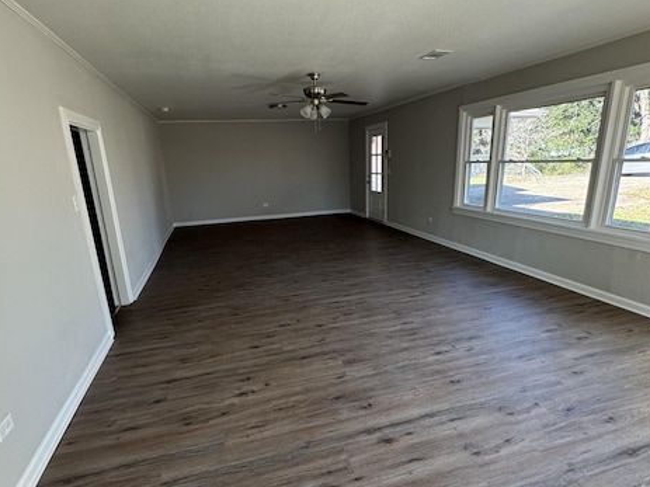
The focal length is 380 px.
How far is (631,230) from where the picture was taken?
3.56 m

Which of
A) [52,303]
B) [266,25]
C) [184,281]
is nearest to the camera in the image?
[52,303]

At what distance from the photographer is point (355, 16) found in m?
2.70

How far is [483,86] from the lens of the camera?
5003 millimetres

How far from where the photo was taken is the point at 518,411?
7.26 ft

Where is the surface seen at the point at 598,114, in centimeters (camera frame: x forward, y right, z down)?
(375, 264, -123)

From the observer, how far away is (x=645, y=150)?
11.2 feet

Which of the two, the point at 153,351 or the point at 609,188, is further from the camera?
the point at 609,188

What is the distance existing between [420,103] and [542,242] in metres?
3.12

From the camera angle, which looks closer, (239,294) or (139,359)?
(139,359)

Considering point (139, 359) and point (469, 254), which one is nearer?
point (139, 359)

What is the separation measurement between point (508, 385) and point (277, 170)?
24.2 feet

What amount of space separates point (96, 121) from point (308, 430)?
3315 millimetres

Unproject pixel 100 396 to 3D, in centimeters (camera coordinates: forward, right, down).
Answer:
(249, -151, 103)

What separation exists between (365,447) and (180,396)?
1.28 m

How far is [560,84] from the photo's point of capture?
13.1 ft

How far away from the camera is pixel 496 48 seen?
362cm

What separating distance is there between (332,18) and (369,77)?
207 centimetres

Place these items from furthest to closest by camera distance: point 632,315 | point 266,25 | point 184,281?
point 184,281, point 632,315, point 266,25

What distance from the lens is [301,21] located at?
276 centimetres

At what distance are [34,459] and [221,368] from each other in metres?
1.19

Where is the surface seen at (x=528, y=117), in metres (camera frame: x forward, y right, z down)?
(4.58, 2.40, -1.48)

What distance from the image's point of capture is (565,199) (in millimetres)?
4232
